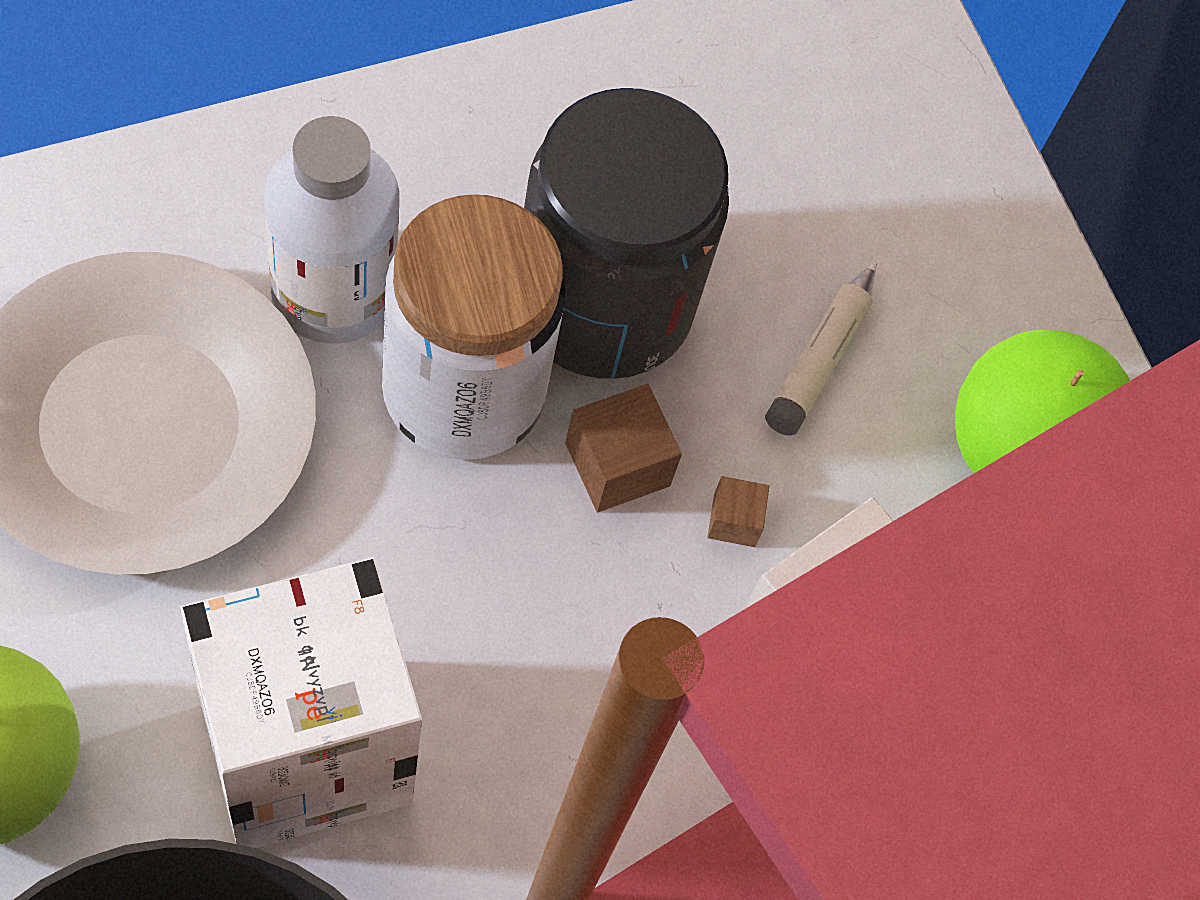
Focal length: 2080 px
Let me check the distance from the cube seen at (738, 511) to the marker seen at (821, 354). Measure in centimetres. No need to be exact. 9
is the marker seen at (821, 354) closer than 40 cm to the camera No.
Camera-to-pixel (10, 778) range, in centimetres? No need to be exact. 74
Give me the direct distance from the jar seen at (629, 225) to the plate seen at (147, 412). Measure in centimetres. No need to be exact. 22
